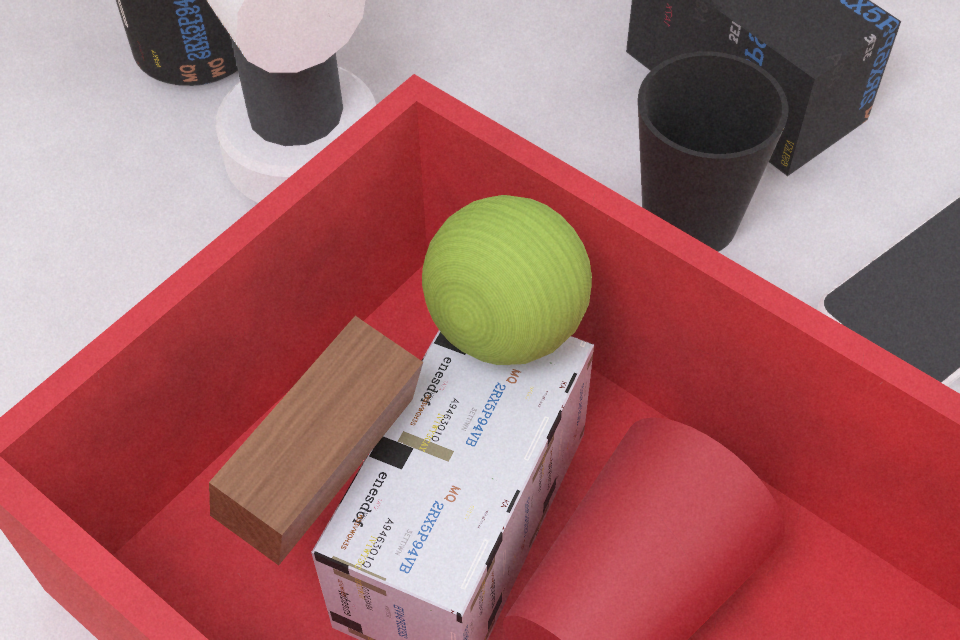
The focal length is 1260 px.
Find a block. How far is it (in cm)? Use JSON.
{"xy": [314, 440], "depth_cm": 47.1}
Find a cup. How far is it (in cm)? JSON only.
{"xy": [712, 122], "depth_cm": 66.0}
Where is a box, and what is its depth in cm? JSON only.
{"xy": [789, 44], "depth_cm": 65.4}
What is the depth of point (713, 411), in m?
0.577
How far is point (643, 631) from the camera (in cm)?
48.2
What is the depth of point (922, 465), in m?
0.501
